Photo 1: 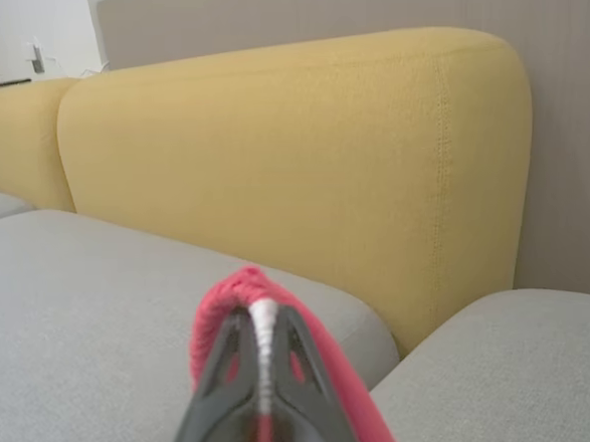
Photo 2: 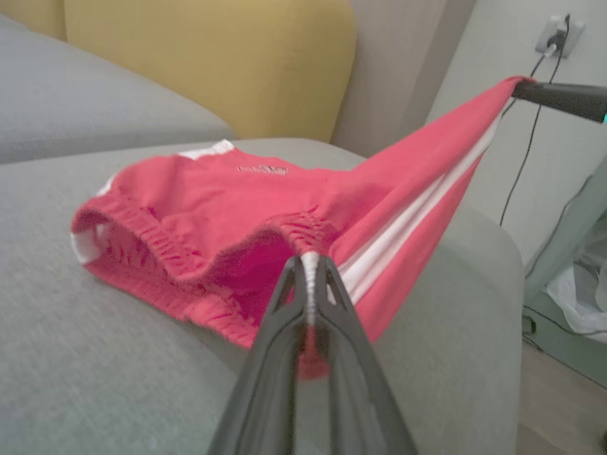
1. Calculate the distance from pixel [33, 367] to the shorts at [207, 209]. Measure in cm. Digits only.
14.7
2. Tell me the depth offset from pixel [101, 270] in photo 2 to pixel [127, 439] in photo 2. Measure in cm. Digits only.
-5.6
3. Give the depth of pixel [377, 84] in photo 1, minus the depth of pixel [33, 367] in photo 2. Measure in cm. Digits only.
55.3
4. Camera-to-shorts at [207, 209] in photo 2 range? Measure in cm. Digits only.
24.8
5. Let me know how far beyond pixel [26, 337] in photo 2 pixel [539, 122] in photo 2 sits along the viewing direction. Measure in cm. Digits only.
75.2
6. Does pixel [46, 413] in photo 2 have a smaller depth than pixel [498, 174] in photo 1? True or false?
True
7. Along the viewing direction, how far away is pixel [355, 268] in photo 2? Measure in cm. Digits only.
12.2
